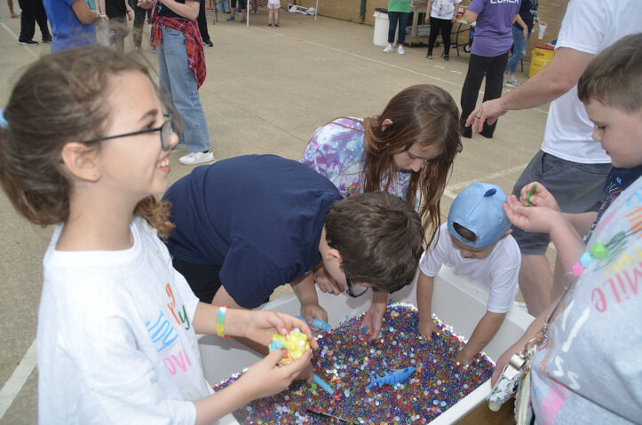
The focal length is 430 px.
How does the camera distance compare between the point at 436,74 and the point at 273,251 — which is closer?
the point at 273,251

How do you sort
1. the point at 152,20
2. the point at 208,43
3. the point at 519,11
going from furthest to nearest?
the point at 208,43 → the point at 519,11 → the point at 152,20

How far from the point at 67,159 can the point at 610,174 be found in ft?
4.85

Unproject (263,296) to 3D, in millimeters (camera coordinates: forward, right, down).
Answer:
(1260, -169, 246)

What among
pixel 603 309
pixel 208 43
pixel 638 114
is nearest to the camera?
pixel 603 309

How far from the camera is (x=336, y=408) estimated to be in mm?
1643

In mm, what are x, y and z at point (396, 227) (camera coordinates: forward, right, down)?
(1231, 216, 43)

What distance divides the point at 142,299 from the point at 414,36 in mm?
8868

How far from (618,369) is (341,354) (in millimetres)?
1365

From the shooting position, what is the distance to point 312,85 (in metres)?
5.77

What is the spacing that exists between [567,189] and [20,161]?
74.5 inches

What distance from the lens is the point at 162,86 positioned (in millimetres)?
3352

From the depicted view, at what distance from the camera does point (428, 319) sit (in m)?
1.96

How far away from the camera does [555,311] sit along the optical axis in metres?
0.99

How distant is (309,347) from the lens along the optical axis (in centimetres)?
112

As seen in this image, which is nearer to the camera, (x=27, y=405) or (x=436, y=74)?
(x=27, y=405)

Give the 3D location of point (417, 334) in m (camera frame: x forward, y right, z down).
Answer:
(2.01, 0.45, 0.57)

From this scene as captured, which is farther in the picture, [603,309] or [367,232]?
[367,232]

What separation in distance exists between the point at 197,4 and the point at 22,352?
2.35 meters

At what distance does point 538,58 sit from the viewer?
249 inches

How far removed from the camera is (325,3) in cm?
1203

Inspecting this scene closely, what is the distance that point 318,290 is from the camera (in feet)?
6.12

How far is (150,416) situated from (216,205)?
0.72m
